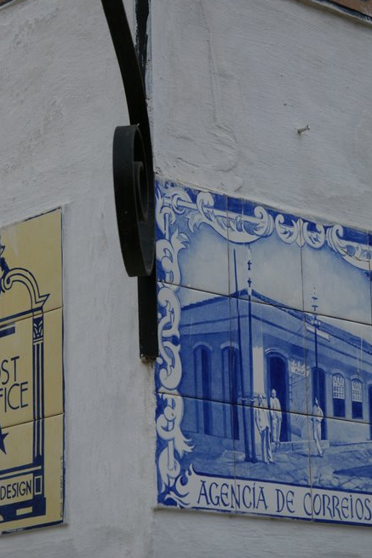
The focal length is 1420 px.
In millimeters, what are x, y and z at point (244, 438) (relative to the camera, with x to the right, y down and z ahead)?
(176, 477, 4291)

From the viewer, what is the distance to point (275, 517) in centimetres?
430

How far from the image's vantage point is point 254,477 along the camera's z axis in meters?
4.27

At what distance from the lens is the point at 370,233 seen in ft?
15.9

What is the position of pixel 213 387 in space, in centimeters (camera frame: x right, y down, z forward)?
(8, 32, 427)

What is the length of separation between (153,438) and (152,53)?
120cm

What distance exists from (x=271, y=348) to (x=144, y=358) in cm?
48

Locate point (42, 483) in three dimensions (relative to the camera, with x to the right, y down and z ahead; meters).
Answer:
(-0.44, 0.62, 4.36)

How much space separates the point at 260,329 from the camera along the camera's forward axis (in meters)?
4.43

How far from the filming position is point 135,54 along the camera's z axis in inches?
155

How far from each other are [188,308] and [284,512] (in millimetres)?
681

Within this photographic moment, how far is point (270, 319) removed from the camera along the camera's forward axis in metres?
4.47

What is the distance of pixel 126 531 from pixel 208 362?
561mm

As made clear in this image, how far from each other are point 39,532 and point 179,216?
3.44 ft

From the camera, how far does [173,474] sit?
4.10 m

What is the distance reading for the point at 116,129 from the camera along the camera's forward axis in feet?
12.4

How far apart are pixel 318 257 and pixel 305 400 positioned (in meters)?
0.49

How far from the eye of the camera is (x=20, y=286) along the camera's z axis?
15.1ft
